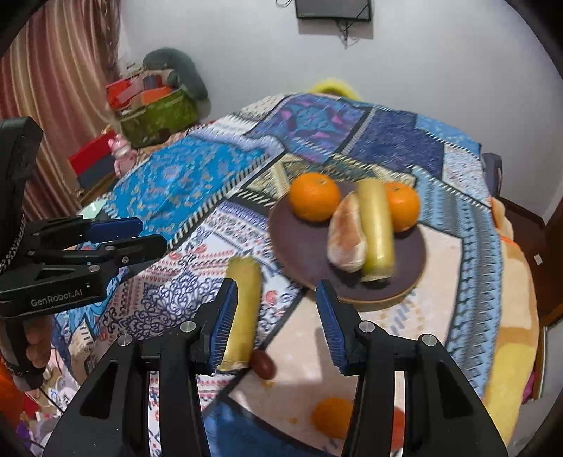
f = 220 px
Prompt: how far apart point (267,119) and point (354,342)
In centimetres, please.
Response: approx. 48.5 centimetres

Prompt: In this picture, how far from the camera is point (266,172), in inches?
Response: approx. 13.8 inches

